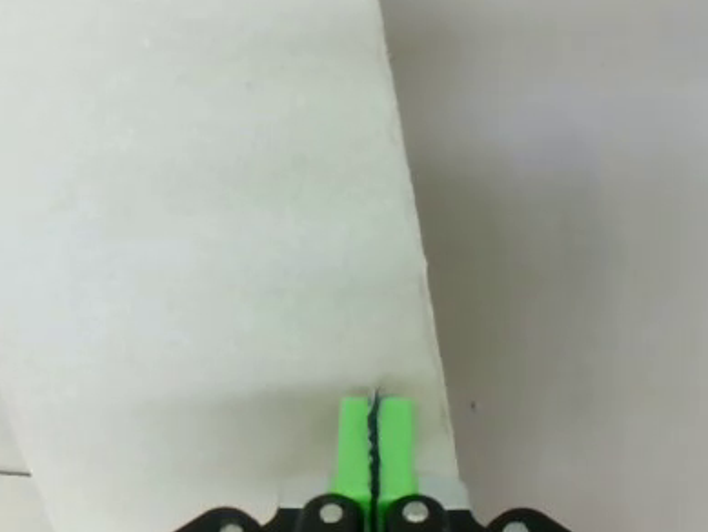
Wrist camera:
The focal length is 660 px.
The estimated depth of the spot at pixel (13,259) from the camera is 6.3 inches.
In camera coordinates, the spot at pixel (421,90) has a depth of 9.3 inches.
The camera is separated from the spot at pixel (647,439) by 10.1 inches.
